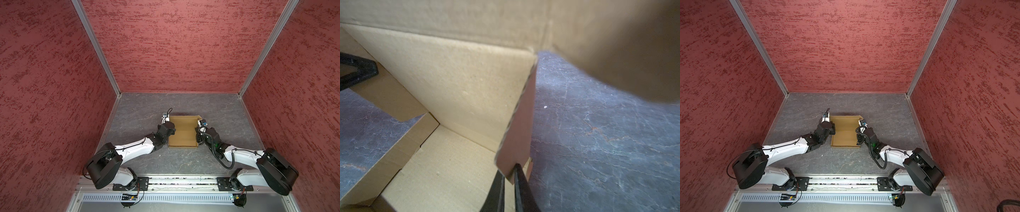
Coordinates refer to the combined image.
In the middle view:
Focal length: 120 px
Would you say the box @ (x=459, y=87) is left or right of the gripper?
Left.
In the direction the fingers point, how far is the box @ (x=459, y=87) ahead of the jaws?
About 0.031 m.
